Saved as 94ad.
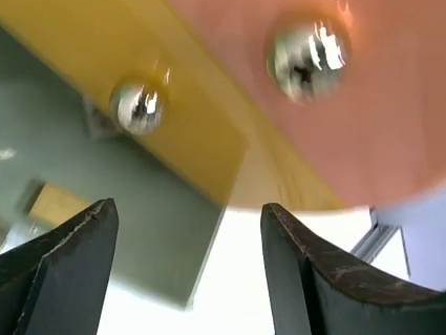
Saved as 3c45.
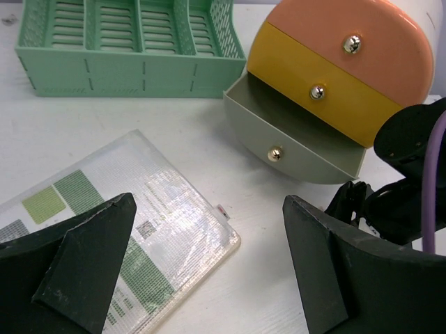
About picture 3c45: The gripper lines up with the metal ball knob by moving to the right.
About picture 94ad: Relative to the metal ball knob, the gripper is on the right.
